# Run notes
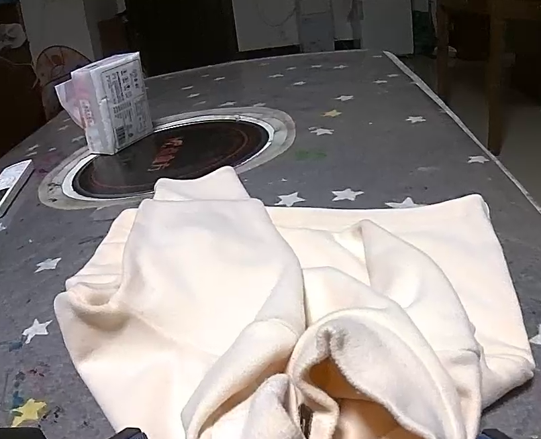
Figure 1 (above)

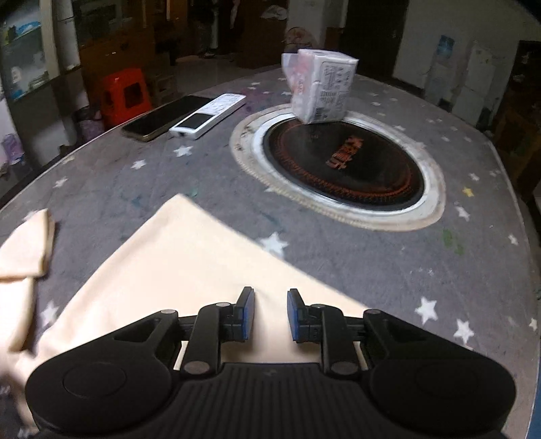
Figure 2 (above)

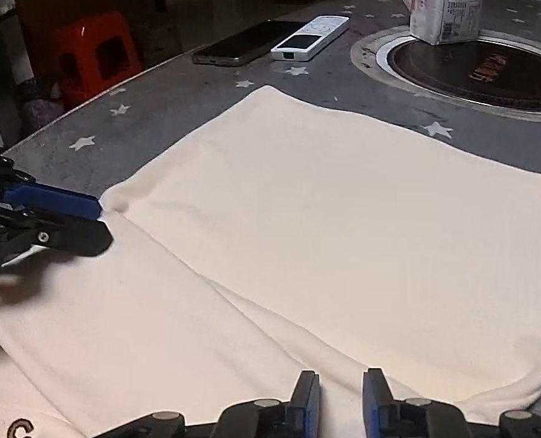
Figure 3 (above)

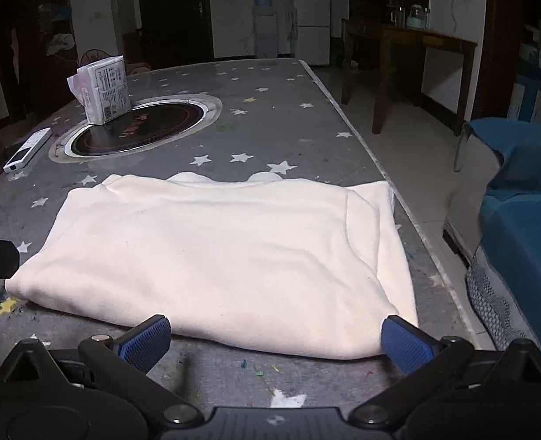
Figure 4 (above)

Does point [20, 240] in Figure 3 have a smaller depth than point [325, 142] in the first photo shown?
yes
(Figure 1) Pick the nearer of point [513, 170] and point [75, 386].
point [75, 386]
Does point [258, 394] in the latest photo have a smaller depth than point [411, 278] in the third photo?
yes
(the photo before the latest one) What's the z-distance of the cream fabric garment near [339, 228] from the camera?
25 cm
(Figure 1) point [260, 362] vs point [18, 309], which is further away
point [18, 309]
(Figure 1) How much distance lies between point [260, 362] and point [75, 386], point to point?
14 cm
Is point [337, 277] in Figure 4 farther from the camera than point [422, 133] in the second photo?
no
